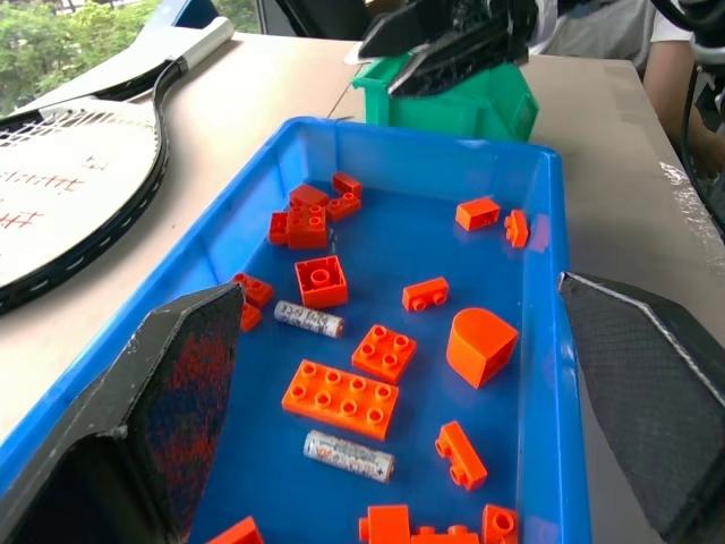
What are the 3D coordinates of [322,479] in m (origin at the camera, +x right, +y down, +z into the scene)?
(-0.021, 0.101, 0.220)

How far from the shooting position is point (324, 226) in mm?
327

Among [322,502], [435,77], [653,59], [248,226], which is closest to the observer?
[322,502]

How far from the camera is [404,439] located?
0.761ft

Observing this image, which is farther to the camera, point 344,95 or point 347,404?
point 344,95

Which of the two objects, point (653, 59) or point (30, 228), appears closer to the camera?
point (30, 228)

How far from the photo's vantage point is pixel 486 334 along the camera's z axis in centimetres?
24.1

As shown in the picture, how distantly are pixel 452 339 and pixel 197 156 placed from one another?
329mm

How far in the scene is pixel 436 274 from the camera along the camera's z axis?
0.313m

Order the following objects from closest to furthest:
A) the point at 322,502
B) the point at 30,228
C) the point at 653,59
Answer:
the point at 322,502 < the point at 30,228 < the point at 653,59

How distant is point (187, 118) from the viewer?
505 mm

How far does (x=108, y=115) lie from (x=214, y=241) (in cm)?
33.4

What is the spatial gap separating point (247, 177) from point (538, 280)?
0.204 metres

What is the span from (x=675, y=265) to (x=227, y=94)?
1.655 feet

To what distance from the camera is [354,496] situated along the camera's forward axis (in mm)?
214

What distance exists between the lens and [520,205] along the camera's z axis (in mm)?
356

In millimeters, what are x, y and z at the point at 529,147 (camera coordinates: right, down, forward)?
(122, -95, 329)

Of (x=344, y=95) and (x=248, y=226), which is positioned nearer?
(x=248, y=226)

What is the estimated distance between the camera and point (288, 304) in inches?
11.20

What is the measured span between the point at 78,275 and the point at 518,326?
1.036ft

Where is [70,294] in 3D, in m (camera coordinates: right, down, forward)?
(-0.211, 0.013, 0.316)

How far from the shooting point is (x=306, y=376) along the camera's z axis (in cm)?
25.0

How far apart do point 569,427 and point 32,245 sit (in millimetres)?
387
